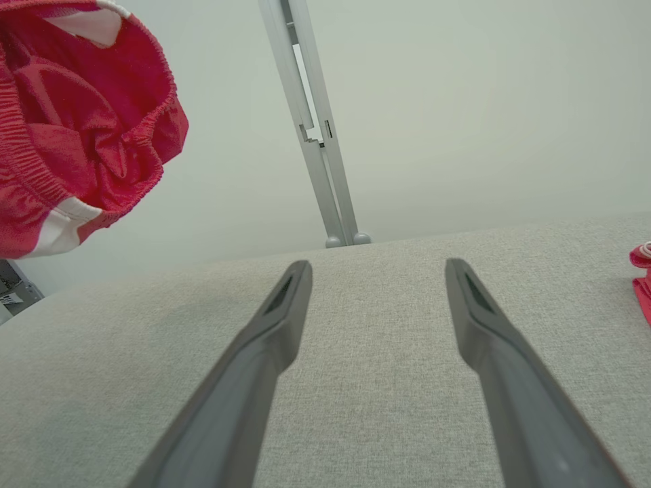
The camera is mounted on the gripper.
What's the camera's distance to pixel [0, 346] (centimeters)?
About 48.5 cm
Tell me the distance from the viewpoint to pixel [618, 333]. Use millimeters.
About 229 mm
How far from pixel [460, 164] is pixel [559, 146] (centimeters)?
About 18.7 cm
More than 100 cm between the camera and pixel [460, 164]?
No
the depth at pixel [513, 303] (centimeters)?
About 28.4 cm
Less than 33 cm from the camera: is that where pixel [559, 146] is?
No
